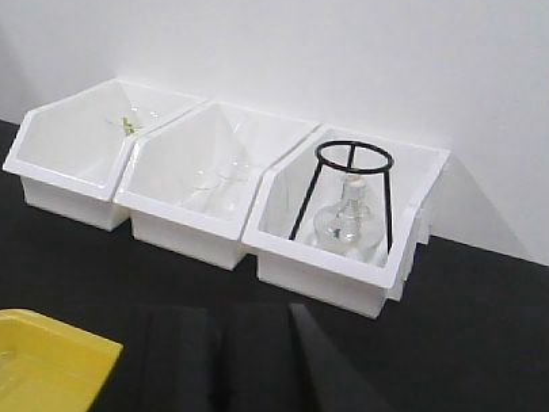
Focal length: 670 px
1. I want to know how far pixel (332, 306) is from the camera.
around 694 millimeters
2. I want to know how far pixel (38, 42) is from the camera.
around 980 millimeters
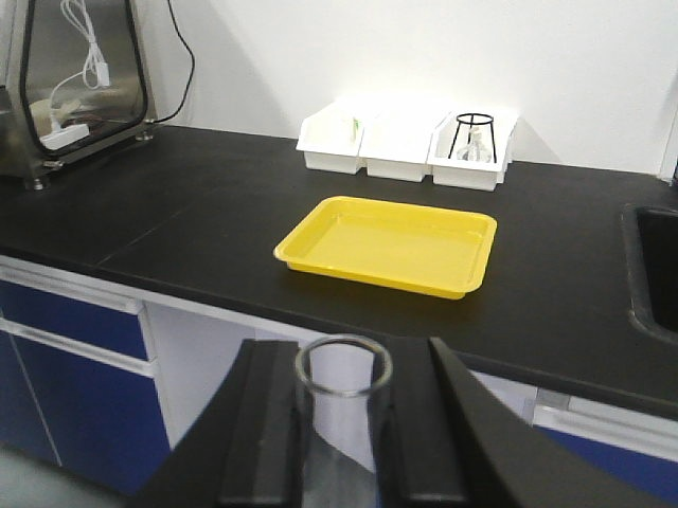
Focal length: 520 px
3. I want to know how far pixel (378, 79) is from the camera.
around 1336 millimeters
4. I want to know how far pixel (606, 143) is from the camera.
around 1191 millimeters
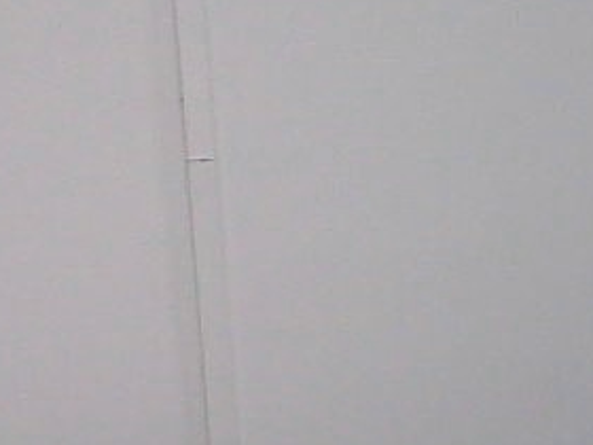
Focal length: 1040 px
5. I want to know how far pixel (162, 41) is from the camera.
around 878 millimeters
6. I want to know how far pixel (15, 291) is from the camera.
around 850 millimeters
